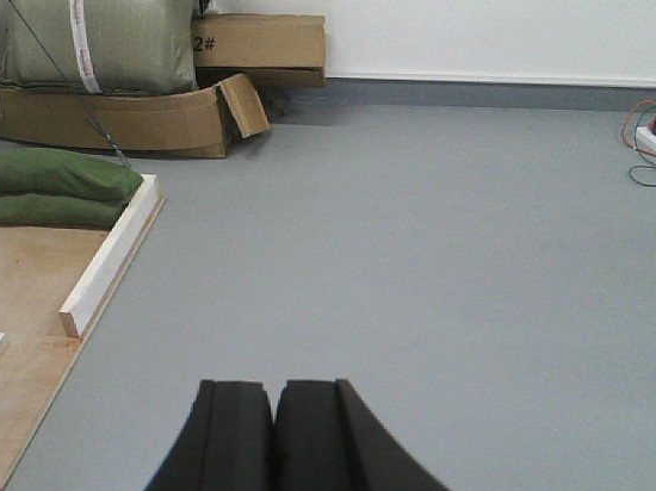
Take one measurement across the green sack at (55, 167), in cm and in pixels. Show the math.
Physical size ≈ 13.8 cm
Edges: (53, 194), (57, 149)
Apparent size = √((57 - 53)² + (194 - 149)²) = 45 px
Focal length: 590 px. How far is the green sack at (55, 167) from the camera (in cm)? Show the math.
Distance from the camera = focal length × physical size / apparent size = 590 × 13.8 / 45 = 180.9 cm
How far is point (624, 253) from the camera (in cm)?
166.9
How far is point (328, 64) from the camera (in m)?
2.507
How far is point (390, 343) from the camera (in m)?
1.399
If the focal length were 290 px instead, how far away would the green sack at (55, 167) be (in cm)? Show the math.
Distance from the camera = focal length × physical size / apparent size = 290 × 13.8 / 45 = 88.9 cm
